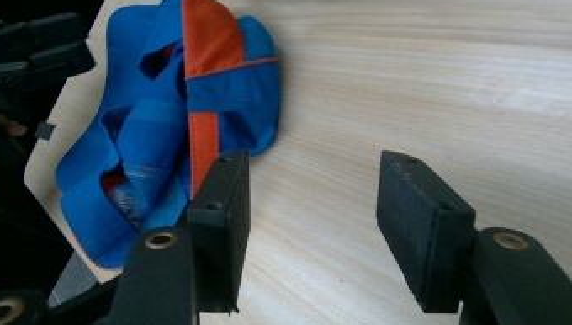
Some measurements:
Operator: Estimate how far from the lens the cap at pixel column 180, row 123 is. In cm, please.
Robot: ~22.7 centimeters
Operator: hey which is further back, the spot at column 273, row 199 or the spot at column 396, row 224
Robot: the spot at column 273, row 199
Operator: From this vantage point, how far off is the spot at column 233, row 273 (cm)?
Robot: ~7.7 centimeters
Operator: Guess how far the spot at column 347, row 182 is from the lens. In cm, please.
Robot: ~17.8 centimeters
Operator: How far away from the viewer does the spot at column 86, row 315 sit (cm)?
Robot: ~6.3 centimeters
